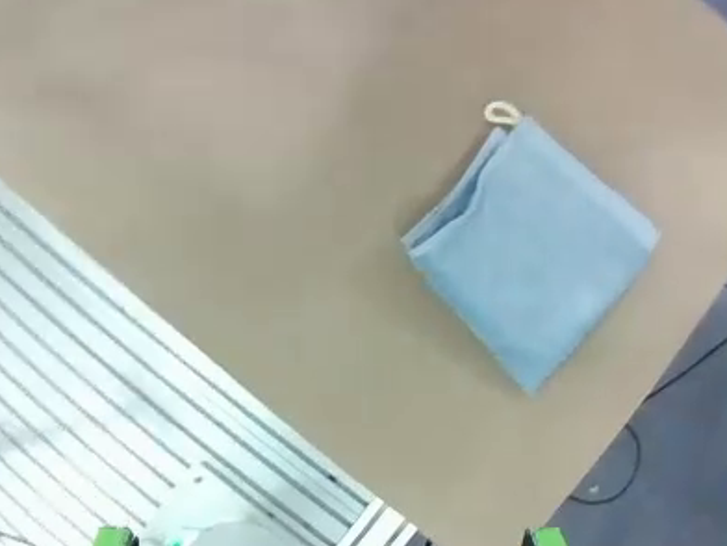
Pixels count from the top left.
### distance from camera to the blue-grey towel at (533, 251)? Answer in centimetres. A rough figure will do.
56 centimetres

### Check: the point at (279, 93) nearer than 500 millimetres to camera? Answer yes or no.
No

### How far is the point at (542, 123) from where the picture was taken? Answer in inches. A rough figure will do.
24 inches

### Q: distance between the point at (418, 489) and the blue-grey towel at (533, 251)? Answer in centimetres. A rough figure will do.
23 centimetres

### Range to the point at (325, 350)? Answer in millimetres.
579 millimetres

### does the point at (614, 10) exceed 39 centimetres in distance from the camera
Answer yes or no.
Yes

